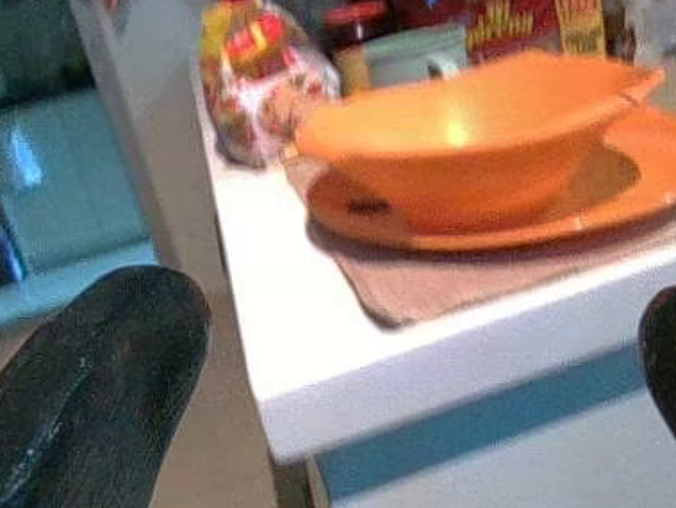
[request] Which has the larger distance to the camera, the spot at pixel <318, 6> or the spot at pixel <311, 359>?
[reply] The spot at pixel <318, 6>.
[request] The spot at pixel <411, 360> from the spot at pixel <480, 373>, distance? Give it in centimeters.
[reply] I'd say 3.1 cm.
[request] Under 7 cm from the camera, the spot at pixel <646, 339>? Yes or no?
[reply] No
[request] What's the depth of the spot at pixel <411, 360> in this frame? Give it in centimeters.
[reply] Estimated at 29.4 cm.
[request] I need to know: is the spot at pixel <480, 373> over 70 cm from the camera? Yes or no?
[reply] No
[request] Which of the spot at pixel <234, 163> or the spot at pixel <384, 353> is the shorter distance from the camera?
[reply] It's the spot at pixel <384, 353>.
